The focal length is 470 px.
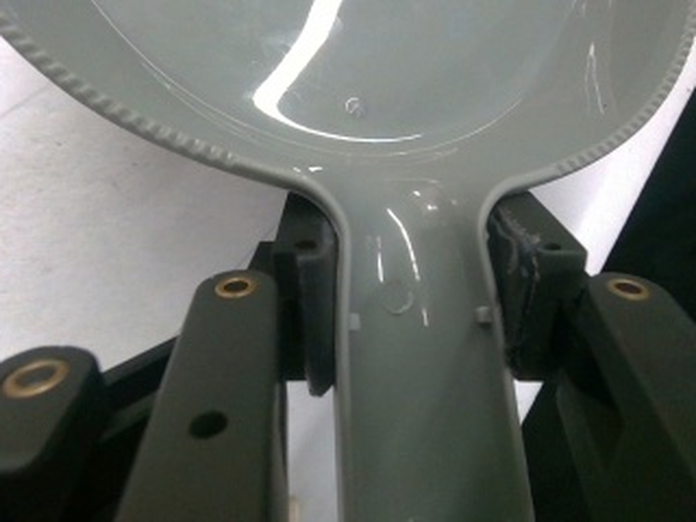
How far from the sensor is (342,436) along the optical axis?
0.084m

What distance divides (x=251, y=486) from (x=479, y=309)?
57 millimetres

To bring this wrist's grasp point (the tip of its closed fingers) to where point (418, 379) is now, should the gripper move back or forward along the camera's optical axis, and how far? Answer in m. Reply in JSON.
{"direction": "back", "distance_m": 0.020}

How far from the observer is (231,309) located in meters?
0.074

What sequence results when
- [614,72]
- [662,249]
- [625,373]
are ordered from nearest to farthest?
[625,373]
[614,72]
[662,249]

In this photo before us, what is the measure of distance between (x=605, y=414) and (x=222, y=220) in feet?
0.415

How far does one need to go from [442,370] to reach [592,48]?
10.0 cm

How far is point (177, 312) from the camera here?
147 mm

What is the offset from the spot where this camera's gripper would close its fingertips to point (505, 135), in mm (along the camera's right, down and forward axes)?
(29, -27, 8)

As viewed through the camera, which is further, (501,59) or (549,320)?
(501,59)

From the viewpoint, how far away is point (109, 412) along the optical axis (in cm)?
6.8

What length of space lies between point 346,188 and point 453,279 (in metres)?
0.030

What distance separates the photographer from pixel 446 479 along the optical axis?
8.1cm

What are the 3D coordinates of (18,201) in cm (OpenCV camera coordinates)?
(-10.1, -1.8, 15.1)

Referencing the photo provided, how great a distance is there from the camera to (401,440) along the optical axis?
0.275 ft

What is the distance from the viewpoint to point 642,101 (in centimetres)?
11.1

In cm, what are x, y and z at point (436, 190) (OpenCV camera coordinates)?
(2.0, -1.6, 10.3)

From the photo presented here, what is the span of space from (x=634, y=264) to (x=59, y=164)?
12.95 inches

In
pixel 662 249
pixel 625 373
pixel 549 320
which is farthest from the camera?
pixel 662 249

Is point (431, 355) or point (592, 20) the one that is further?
point (592, 20)

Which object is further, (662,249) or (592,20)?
(662,249)

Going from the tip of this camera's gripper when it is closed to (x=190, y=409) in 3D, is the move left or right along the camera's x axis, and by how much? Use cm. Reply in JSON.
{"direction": "left", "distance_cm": 2.9}

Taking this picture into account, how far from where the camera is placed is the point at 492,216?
3.86 inches

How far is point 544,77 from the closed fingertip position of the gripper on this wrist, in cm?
6.5

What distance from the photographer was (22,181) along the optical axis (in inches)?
6.03

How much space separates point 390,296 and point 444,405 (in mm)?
23

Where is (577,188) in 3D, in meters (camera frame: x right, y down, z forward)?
(0.095, -0.030, 0.190)
